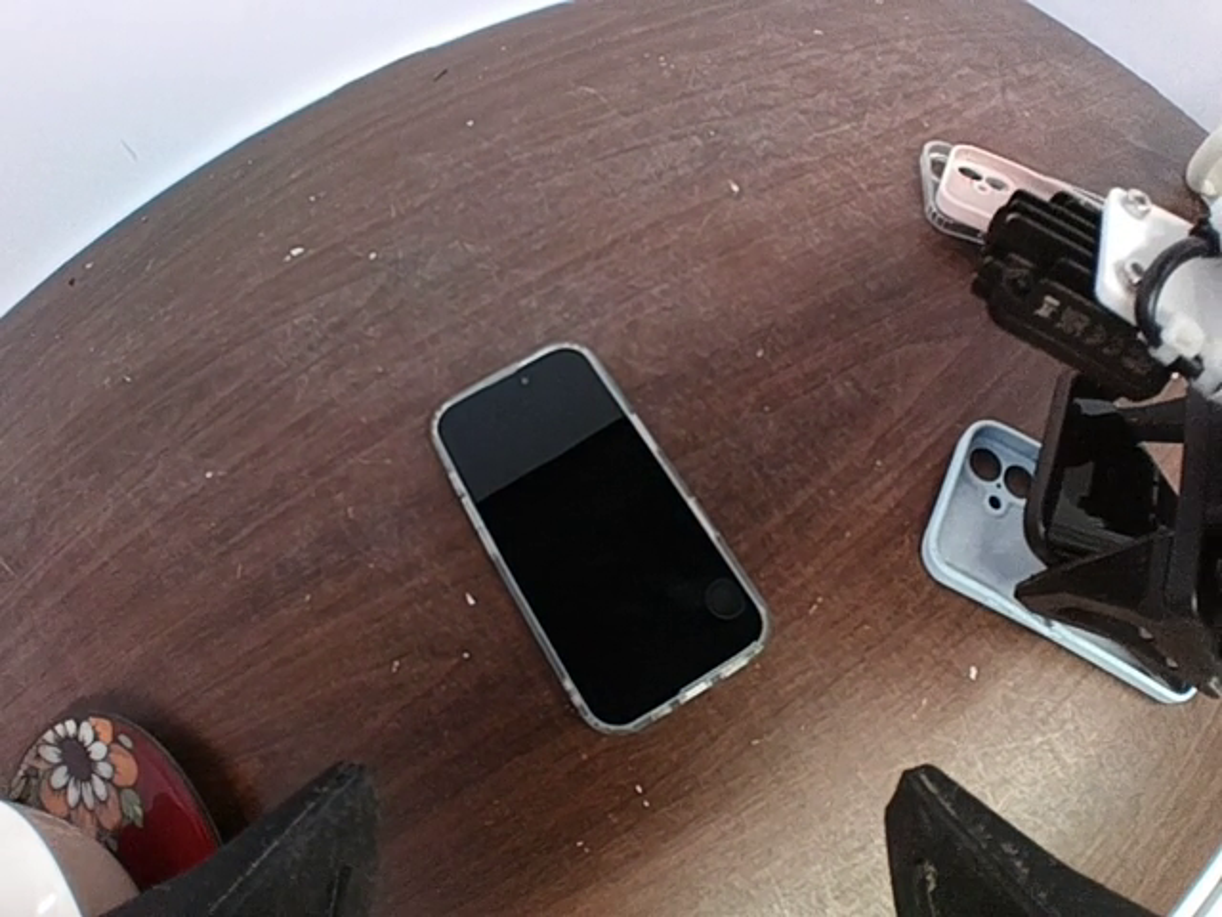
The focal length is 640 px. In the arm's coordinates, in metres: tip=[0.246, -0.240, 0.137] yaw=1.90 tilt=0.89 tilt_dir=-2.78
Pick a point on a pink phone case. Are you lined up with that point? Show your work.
Pink phone case: at (982, 180)
Going straight down, the gripper lands at: (647, 794)
Offset right in the picture ≈ 0.202 m
Offset up in the picture ≈ 0.308 m
Picture right, in the arm's axes = (cos(yaw), sin(yaw)) = (cos(1.90), sin(1.90)) = (-0.323, 0.946)
Picture up, in the arm's axes = (-sin(yaw), cos(yaw)) = (-0.946, -0.323)
Move = offset right * picture right + offset up * picture up = 0.202 * (-0.323, 0.946) + 0.308 * (-0.946, -0.323) = (-0.357, 0.092) m
Goal = tip + move = (0.246, -0.240) + (-0.357, 0.092) = (-0.111, -0.148) m
Length of the move = sqrt((-0.357)^2 + 0.092^2) = 0.369 m
Lined up (within 0.02 m)? 0.369 >= 0.02, so no
